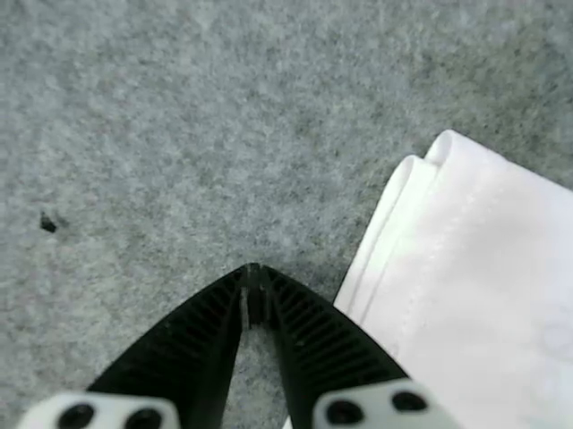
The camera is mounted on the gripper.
Judging from the image, how far is the surface at x=297, y=89 from the surface at x=458, y=137?
48mm
What distance is the surface at x=219, y=325 from the camera at?
101mm
Need depth of the surface at x=297, y=162 from the camera.
119mm
